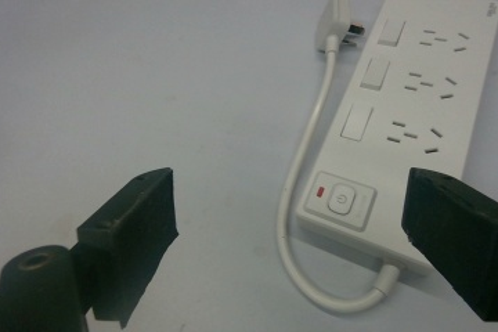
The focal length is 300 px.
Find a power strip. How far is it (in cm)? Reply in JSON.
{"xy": [400, 129], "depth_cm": 19.8}
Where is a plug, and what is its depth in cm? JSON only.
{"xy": [335, 25], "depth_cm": 24.2}
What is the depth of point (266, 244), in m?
0.208
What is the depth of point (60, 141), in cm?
29.2
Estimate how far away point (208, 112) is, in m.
0.270
